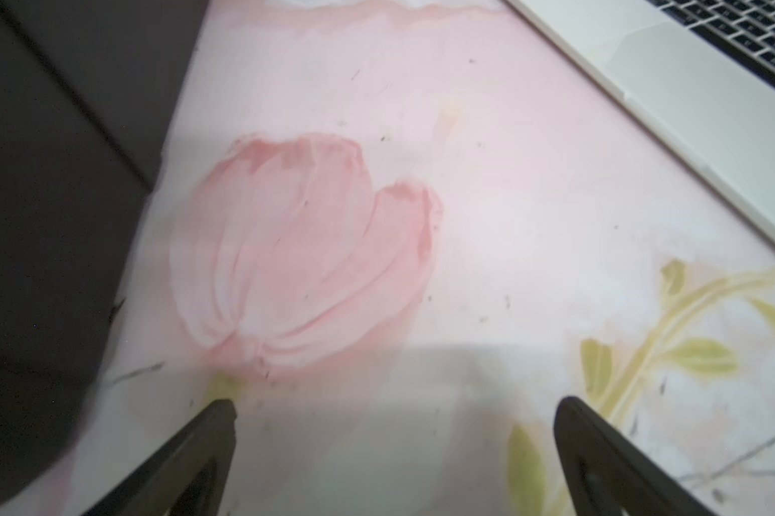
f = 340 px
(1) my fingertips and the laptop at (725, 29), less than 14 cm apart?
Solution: No
